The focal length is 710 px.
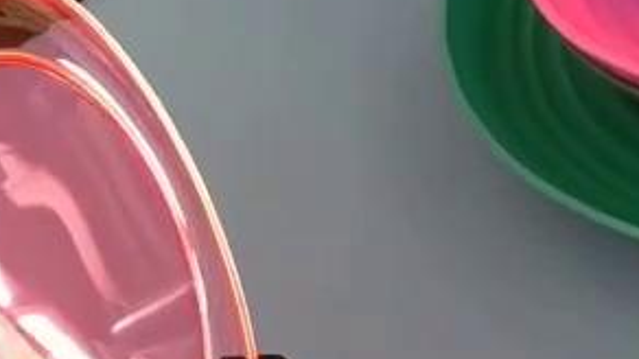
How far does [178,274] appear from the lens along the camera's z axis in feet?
0.414

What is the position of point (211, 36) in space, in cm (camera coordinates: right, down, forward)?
(-6.4, -8.2, 41.4)

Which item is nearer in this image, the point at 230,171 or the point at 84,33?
the point at 84,33

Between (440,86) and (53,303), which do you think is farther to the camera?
(440,86)

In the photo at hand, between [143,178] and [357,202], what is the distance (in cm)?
16.7

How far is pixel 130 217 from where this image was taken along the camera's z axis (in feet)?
0.430

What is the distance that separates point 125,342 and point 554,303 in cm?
14.4

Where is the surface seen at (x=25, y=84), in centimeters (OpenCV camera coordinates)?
(-6.1, -2.0, 14.1)

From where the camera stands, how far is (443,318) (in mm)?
242

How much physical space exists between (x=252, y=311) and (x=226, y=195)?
6.9 cm

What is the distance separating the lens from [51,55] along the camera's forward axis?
0.136m

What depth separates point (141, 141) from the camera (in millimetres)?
128

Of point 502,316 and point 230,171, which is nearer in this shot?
point 502,316

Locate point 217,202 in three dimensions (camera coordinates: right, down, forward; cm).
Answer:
(-4.8, 1.1, 33.2)

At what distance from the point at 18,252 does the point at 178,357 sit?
0.154 ft

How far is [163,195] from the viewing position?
0.127 meters

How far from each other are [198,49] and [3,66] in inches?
10.88

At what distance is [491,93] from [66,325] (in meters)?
0.164

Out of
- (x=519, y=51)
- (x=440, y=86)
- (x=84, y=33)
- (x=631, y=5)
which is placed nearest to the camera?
(x=84, y=33)

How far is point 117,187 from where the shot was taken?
0.133 meters

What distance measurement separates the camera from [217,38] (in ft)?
1.344

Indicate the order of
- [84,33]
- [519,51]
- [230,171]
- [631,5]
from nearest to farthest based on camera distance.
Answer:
[84,33], [631,5], [519,51], [230,171]

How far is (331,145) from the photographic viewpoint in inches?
12.38
